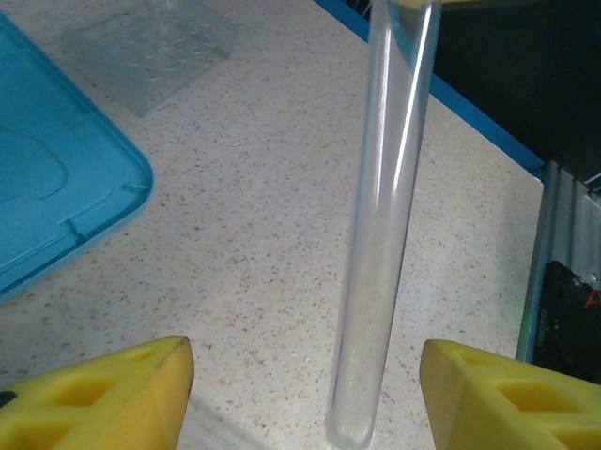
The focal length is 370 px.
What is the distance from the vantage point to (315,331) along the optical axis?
0.27 m

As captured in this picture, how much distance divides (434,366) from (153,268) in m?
0.21

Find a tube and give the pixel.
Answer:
(379, 216)

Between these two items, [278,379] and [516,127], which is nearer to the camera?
[278,379]

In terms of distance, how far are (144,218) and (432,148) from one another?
34.1cm

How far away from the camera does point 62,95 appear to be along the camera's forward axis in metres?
0.28

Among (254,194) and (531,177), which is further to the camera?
(531,177)

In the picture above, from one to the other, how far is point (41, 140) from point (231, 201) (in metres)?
0.14

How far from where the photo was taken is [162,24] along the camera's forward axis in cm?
36.7

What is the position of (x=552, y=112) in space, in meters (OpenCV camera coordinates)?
(0.358, -0.159, 0.513)

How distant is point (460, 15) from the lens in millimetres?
496

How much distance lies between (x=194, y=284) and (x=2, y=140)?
162 millimetres

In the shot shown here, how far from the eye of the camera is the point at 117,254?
0.24 metres

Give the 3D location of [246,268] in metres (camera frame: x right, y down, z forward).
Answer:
(-0.040, 0.033, 0.274)

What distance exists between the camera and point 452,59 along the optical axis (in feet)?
1.76

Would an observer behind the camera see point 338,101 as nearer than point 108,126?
No

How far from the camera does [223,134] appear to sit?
32.9 centimetres

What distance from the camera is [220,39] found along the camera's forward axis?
0.39m
